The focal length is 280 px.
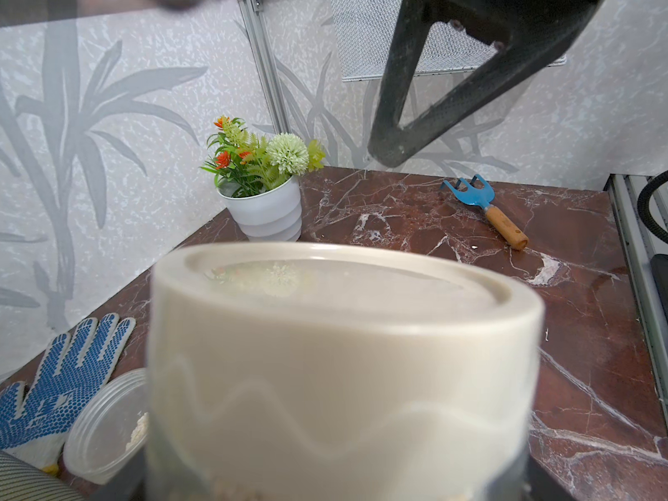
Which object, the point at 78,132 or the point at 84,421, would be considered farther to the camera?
the point at 78,132

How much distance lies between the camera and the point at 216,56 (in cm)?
60.6

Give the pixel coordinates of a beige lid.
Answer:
(346, 330)

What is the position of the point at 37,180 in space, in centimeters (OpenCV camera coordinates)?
(-42.9, -9.5, 41.9)

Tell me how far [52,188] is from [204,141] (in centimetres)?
27.1

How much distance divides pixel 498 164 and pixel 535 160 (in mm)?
63

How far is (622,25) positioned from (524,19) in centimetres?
51.5

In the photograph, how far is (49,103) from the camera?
1.358ft

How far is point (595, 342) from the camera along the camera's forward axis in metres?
0.295

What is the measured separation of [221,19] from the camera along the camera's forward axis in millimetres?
599

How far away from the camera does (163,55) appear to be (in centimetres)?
52.3

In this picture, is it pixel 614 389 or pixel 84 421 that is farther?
pixel 614 389

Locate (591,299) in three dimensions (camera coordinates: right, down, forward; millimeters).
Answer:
(312, 56, 331)

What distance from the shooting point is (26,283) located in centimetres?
42.7

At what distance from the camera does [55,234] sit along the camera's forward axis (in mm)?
445

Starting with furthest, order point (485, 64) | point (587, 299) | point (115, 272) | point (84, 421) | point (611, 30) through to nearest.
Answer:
1. point (115, 272)
2. point (611, 30)
3. point (587, 299)
4. point (84, 421)
5. point (485, 64)

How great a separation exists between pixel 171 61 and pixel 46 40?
176 millimetres

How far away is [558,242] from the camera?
40.7cm
